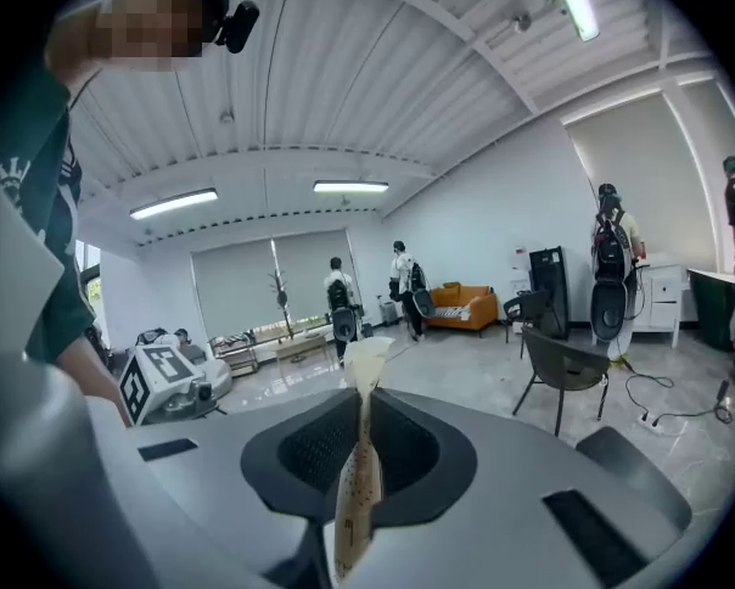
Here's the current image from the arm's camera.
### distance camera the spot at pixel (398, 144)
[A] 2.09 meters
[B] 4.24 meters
[A] 2.09 meters

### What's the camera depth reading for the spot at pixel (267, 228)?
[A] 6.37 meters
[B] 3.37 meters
[B] 3.37 meters

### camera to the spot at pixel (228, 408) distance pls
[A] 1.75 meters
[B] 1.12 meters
[A] 1.75 meters

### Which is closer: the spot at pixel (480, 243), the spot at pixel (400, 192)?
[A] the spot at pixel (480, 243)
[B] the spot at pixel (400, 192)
[A] the spot at pixel (480, 243)

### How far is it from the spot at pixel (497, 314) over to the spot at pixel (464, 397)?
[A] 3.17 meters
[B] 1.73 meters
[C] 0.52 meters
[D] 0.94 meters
[B] 1.73 meters

